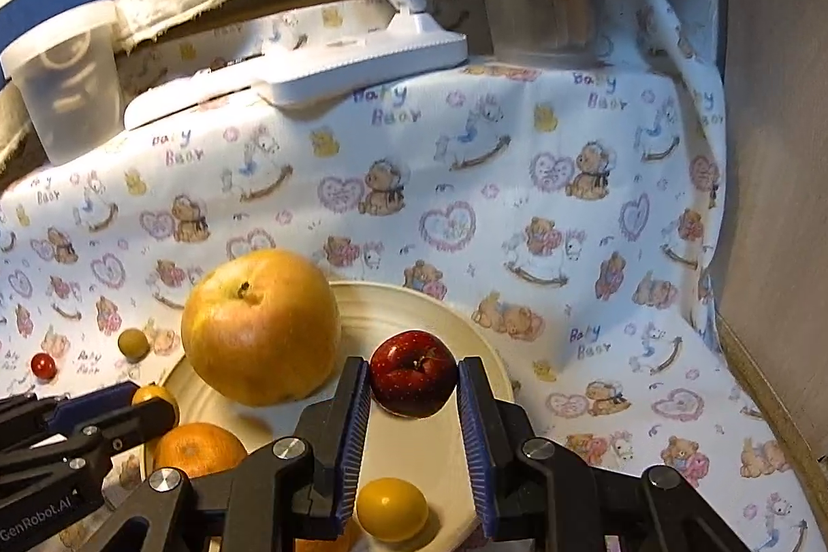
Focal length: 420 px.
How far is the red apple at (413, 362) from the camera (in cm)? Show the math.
True size: about 2.5 cm
Edge pixels: (413, 330), (413, 416)
Size in pixels = 416 - 330 = 86 px
Distance from the camera = focal length * true size / size in pixels = 420 * 2.5 / 86 = 12.2 cm
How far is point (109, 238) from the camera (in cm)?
25.1
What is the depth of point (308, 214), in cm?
25.9
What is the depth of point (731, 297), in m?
0.237
